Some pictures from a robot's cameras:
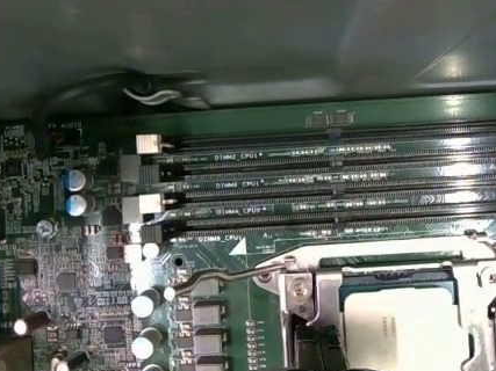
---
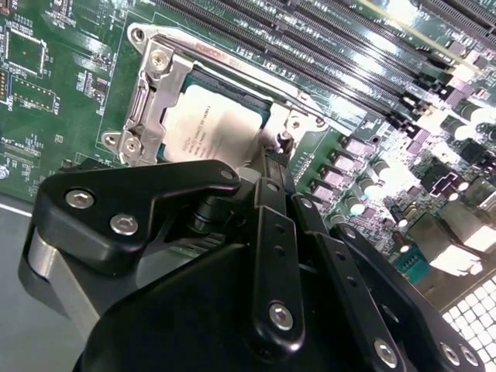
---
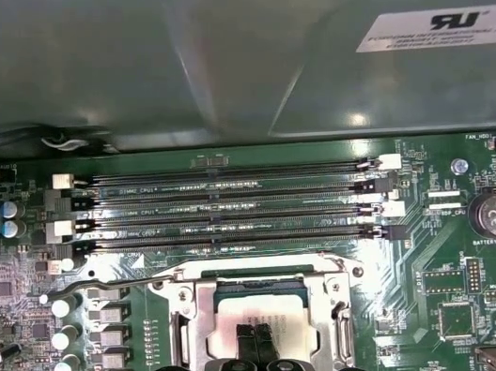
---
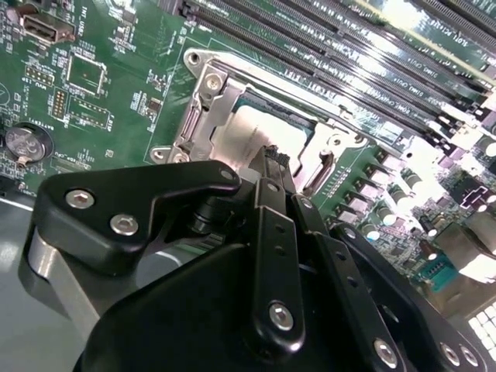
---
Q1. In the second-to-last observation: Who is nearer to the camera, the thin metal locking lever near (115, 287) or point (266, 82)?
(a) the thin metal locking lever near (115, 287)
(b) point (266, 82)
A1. b

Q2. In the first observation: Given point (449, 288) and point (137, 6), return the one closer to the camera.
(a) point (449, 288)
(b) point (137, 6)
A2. b

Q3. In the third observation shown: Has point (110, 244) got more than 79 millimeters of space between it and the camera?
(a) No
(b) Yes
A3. b

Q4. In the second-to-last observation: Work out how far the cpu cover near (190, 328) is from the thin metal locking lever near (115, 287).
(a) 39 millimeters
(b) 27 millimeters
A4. a

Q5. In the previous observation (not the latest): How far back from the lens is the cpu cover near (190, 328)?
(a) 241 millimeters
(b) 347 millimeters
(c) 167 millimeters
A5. c

